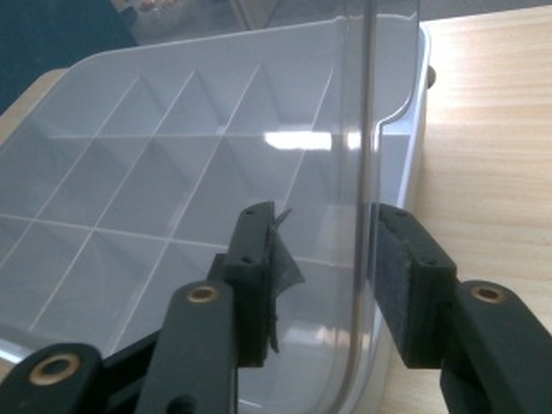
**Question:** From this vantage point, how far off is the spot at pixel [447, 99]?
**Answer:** ~11.0 inches

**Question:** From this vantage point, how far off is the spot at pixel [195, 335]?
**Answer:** ~2.4 inches

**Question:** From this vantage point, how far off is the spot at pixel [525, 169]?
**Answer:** ~8.9 inches

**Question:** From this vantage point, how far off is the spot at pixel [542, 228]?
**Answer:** ~8.0 inches

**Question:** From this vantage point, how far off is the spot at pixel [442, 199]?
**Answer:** ~9.2 inches

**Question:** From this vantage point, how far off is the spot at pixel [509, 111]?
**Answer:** ~10.0 inches

